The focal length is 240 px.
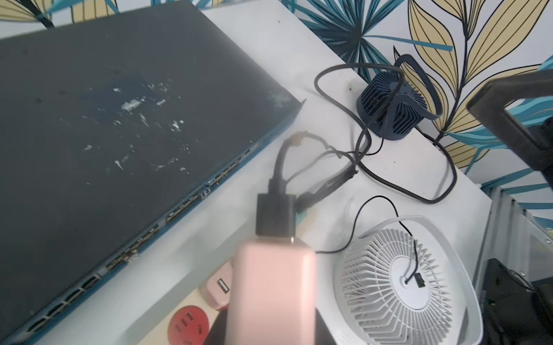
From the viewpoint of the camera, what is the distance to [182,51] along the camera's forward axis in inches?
14.91

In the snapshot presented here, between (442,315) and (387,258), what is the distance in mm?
84

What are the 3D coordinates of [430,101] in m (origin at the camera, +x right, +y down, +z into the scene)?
(0.353, -0.153, 0.584)

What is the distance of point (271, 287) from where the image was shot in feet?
0.233

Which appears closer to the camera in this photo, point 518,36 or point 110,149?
point 110,149

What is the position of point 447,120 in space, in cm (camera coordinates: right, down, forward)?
(40.1, -11.5, 59.6)

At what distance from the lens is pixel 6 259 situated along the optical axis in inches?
7.42

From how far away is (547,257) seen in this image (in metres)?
0.520

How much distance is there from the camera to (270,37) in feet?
1.861

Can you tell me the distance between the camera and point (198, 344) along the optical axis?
0.218 meters

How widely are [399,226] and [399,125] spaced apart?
0.643 ft

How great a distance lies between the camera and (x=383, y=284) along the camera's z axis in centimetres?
27.9

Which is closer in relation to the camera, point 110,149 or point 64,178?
point 64,178

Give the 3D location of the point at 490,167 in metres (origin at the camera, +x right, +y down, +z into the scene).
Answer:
(0.496, -0.011, 0.588)

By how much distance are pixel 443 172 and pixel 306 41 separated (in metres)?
0.424

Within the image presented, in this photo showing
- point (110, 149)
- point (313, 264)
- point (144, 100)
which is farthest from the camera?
point (144, 100)

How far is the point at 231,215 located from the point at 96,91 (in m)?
0.220

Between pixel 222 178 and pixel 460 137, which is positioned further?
pixel 460 137

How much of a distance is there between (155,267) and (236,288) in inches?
9.27

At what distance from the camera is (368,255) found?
296 millimetres

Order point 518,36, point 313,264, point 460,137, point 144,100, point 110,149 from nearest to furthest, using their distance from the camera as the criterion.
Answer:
point 313,264 < point 110,149 < point 144,100 < point 518,36 < point 460,137

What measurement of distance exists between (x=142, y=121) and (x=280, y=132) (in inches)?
8.29

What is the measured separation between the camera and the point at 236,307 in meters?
0.070
